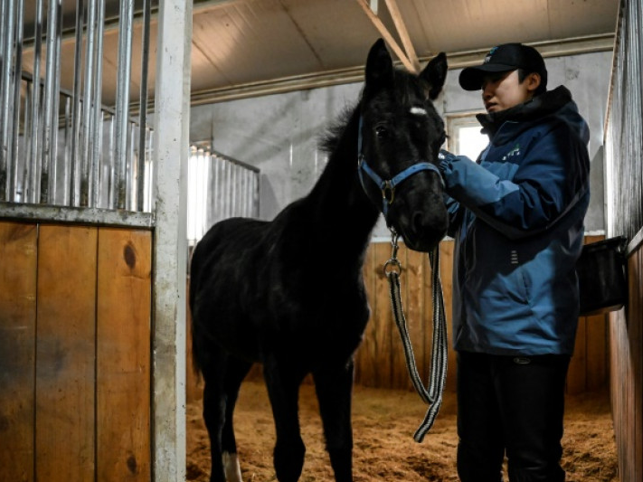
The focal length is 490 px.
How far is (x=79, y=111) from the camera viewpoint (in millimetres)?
1581

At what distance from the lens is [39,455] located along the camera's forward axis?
1252 mm

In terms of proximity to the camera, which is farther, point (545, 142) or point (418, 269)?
point (418, 269)

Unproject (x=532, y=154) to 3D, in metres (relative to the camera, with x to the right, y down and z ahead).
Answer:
(0.55, -0.23, 1.25)

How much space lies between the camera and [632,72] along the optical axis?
1.64 m

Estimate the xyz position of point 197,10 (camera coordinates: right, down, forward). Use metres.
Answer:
(-1.19, -2.23, 4.89)

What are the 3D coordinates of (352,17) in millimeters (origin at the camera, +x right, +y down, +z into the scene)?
(322, -2281, 5030)

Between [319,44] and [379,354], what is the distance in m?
3.46

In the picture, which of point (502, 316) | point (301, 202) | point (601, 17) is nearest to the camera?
point (502, 316)

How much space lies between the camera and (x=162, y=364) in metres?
1.45

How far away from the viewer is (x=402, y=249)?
4.85 metres

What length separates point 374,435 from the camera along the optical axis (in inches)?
132

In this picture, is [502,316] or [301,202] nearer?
[502,316]

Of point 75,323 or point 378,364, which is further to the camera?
point 378,364

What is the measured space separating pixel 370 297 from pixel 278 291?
2.96 meters

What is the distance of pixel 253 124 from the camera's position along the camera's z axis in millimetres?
6678

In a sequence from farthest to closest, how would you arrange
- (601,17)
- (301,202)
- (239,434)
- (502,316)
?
1. (601,17)
2. (239,434)
3. (301,202)
4. (502,316)

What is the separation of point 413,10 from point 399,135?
12.7ft

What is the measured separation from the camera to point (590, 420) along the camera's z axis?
322cm

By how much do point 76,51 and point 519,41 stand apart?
470cm

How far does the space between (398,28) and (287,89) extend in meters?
2.04

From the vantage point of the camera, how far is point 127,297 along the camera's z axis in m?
1.41

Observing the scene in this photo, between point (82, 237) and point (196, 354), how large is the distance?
203cm
